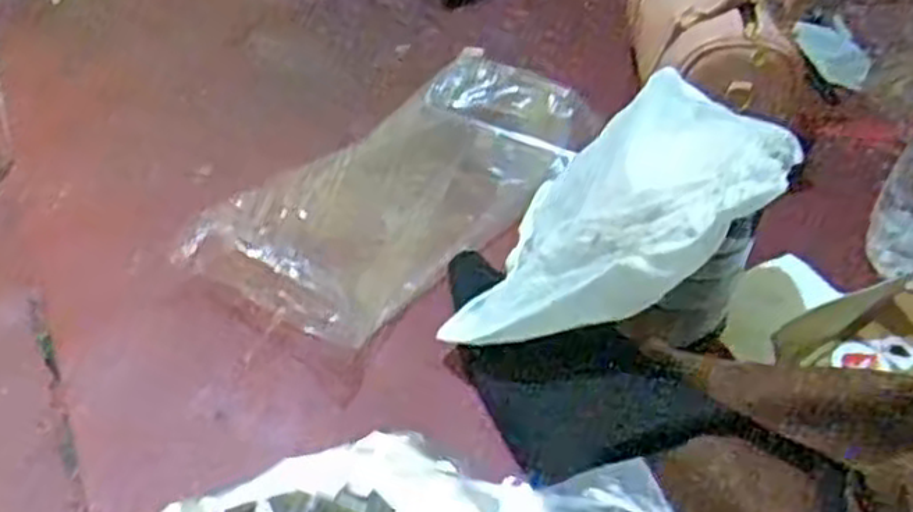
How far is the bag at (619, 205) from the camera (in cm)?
68.7
